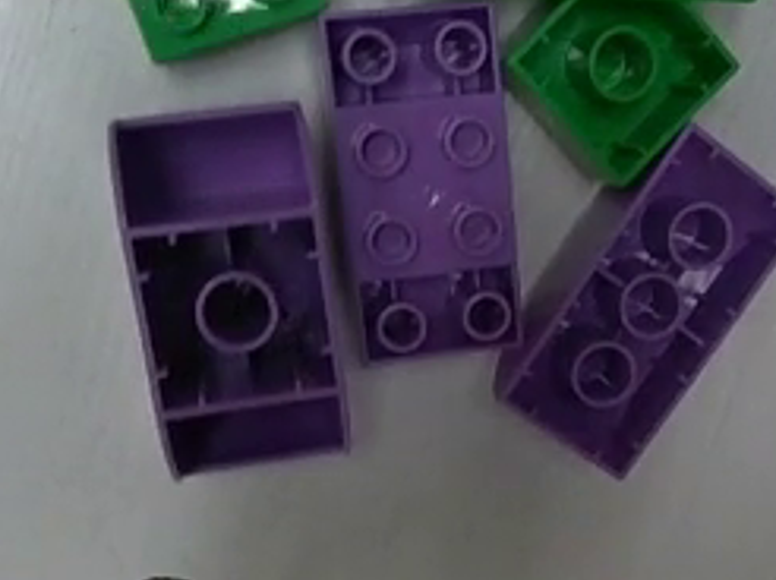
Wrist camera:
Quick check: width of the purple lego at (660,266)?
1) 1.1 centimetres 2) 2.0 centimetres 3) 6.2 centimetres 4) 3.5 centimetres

4

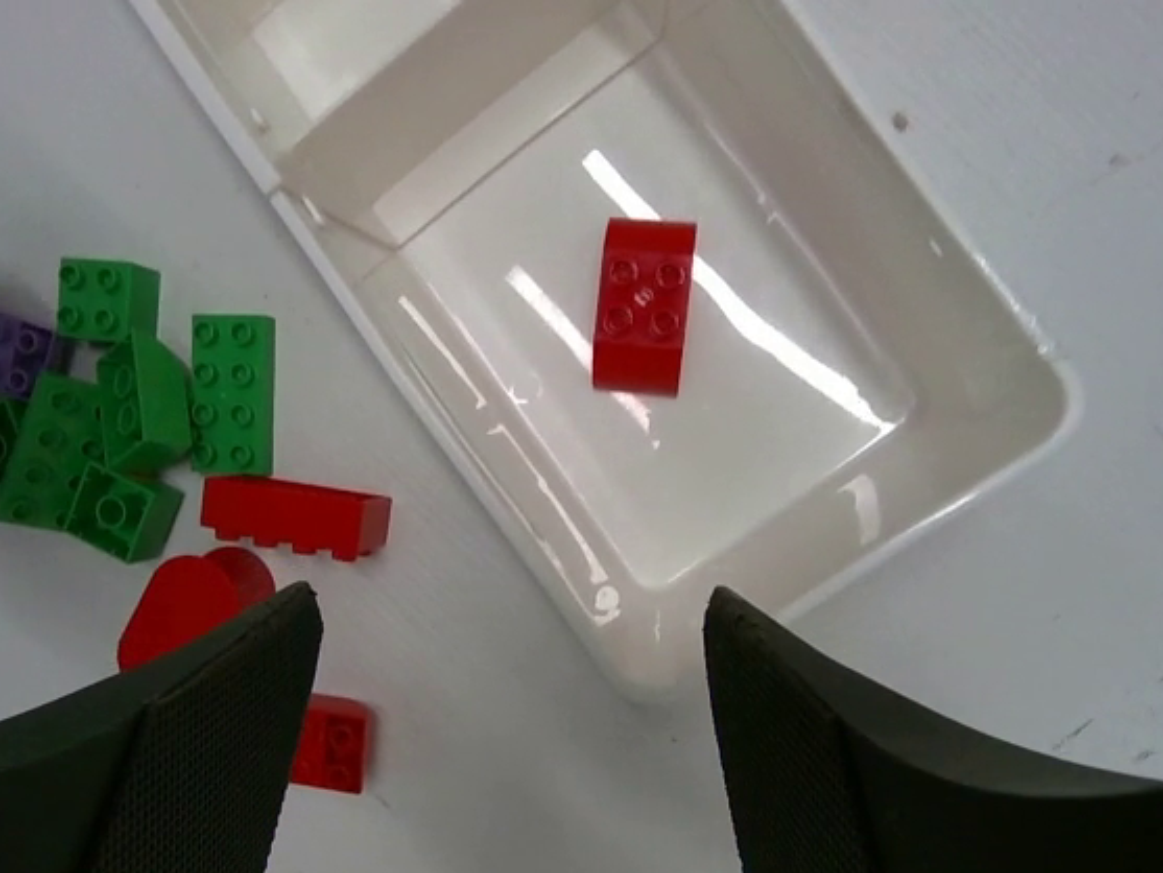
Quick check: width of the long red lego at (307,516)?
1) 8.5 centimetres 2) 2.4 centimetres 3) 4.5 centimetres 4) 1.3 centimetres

2

